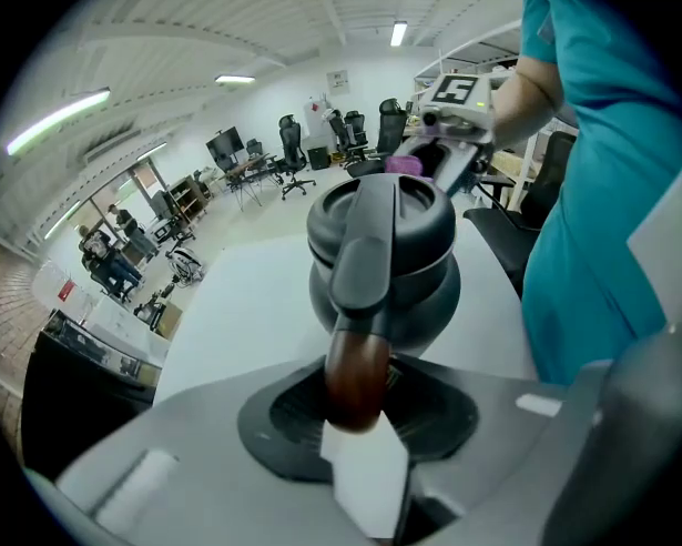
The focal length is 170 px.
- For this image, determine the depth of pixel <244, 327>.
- around 308 mm
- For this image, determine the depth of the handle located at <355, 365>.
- around 73 mm
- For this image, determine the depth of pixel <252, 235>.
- around 2114 mm
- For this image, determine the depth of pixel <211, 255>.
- around 2075 mm
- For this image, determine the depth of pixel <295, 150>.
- around 2099 mm
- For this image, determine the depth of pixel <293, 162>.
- around 2200 mm
